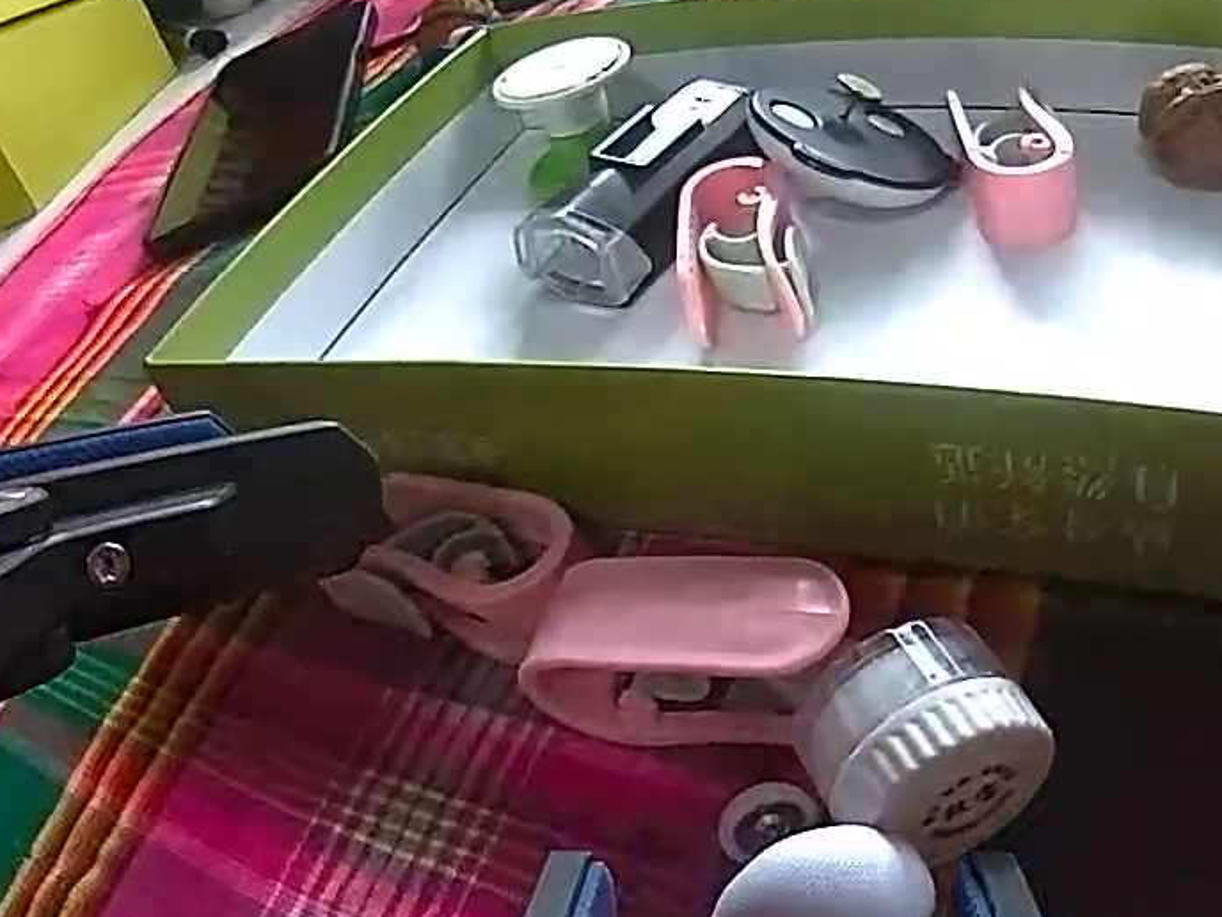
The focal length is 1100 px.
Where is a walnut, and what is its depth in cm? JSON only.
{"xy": [1206, 119], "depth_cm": 19.1}
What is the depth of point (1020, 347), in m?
0.19
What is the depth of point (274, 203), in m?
0.30
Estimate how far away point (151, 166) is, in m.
0.37
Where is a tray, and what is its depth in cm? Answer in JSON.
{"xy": [1089, 409], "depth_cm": 12.6}
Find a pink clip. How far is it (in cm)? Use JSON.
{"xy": [634, 658], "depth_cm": 13.6}
